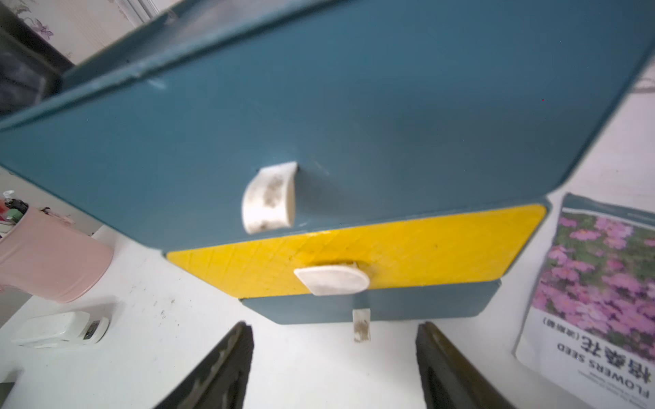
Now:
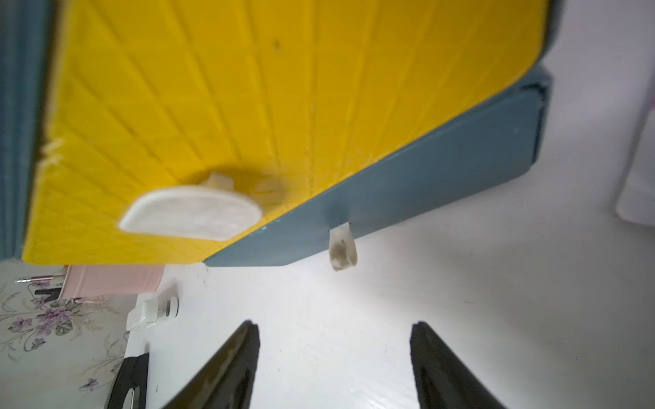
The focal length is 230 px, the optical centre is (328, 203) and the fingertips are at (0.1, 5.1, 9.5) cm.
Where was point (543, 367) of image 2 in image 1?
out of view
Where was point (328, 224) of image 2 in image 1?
[352, 305]
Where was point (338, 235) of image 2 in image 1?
[361, 315]
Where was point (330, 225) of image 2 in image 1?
[353, 306]
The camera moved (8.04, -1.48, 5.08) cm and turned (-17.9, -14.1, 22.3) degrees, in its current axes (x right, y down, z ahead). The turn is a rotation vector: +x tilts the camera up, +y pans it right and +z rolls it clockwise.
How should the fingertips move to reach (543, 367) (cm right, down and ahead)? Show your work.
Match in image 1: out of view, so can't triangulate
Depth by eye: about 9.7 cm
Right of the camera: about 9.1 cm
Down from the camera: about 6.5 cm
From the fingertips = (right, down, depth) - fingertips = (9.1, 6.5, 9.7) - (0.1, 5.1, 9.5) = (9.0, 1.4, 0.2) cm
Between the fingers? no
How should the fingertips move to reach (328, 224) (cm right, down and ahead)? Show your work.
Match in image 1: (352, 305)
Lens distortion: small
Corrected for the turn = (352, 305) rotated by (17.9, 14.1, -22.3) degrees = (431, 206)
Parallax in x = 431 - 328 = 103 px
Pixels from centre = 431 - 328 = 103 px
Depth = (focal length * move right - pixels from centre * move ahead) / parallax = (230 * 8.04 - 103 * 5.08) / 103 = (1849.2 - 523.24) / 103 = 1325.96 / 103 = 12.9 cm
Right of the camera = (x - centre x) * depth / focal length = (328 - 328) * 12.9 / 230 = 0.0 cm
Down from the camera = (y - centre y) * depth / focal length = (224 - 203) * 12.9 / 230 = 1.2 cm
From the fingertips = (right, down, depth) - fingertips = (0.0, 1.2, 12.9) - (0.1, 5.1, 9.5) = (-0.1, -3.9, 3.4) cm
Between the fingers? no
